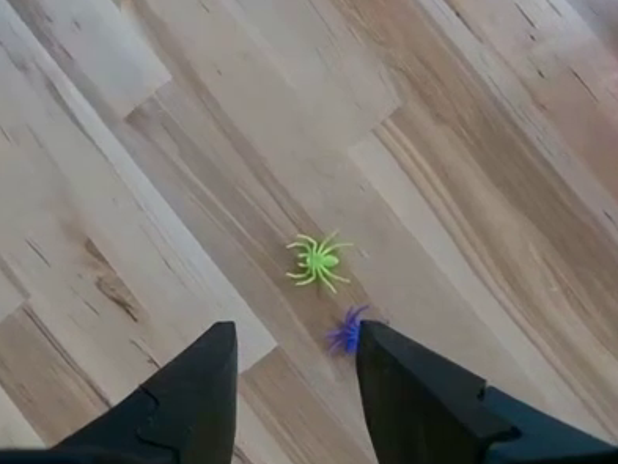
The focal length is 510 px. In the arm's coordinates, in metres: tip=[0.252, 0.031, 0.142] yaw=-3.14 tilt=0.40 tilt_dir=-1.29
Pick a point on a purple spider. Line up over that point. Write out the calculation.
Purple spider: pixel (343, 335)
Where the gripper would land: (311, 299)
Error right in the image ~ 0.016 m
Error up in the image ~ -0.019 m
Image right, in the arm's axes = (cos(yaw), sin(yaw)) = (cos(-3.14), sin(-3.14)) = (-1.000, -0.002)
Image up, in the arm's axes = (-sin(yaw), cos(yaw)) = (0.002, -1.000)
Move = error right * image right + error up * image up = 0.016 * (-1.000, -0.002) + (-0.019) * (0.002, -1.000) = (-0.016, 0.019) m
Goal = tip + move = (0.252, 0.031) + (-0.016, 0.019) = (0.236, 0.050) m
Distance to move = sqrt((-0.016)**2 + 0.019**2) = 0.025 m
Already lined up (within 0.02 m)? 0.025 >= 0.02, so no
